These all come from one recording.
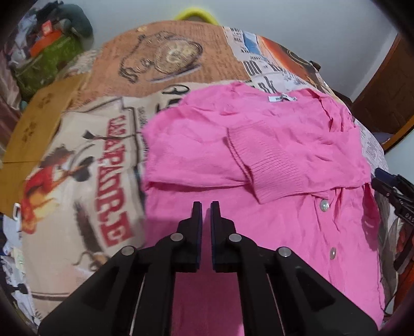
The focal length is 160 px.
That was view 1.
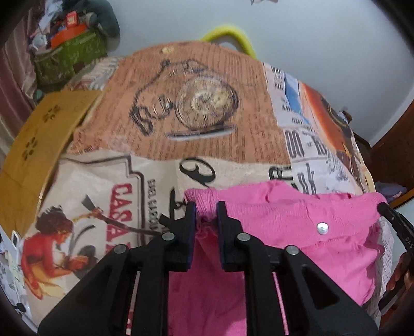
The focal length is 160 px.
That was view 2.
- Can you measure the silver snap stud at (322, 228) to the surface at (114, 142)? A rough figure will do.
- About 0.33 metres.
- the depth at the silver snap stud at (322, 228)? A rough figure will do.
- Approximately 0.14 metres.
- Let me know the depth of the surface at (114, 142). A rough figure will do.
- Close to 0.25 metres.
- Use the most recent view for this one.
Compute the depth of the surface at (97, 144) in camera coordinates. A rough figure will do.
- It's about 0.24 metres away.
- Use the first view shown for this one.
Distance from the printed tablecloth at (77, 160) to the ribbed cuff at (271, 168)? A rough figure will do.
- The distance is about 0.25 metres.
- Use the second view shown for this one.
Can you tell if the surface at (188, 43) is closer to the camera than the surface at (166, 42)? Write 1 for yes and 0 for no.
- 1
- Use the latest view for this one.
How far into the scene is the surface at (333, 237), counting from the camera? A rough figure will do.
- Approximately 0.13 metres.
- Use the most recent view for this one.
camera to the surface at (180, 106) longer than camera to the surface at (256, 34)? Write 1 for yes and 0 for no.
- 0
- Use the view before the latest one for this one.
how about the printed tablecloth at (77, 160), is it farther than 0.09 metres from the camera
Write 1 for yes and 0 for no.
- 1
